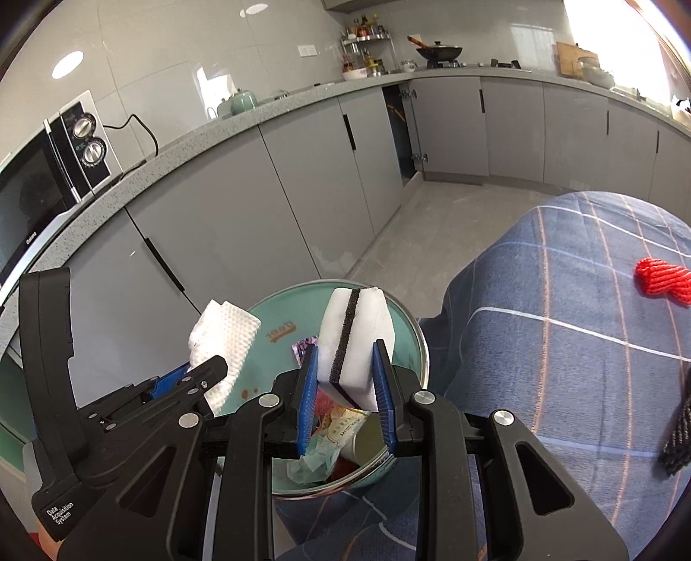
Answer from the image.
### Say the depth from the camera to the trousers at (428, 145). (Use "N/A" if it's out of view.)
N/A

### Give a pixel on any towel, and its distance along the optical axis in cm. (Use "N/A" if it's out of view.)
(225, 337), 19.3 centimeters

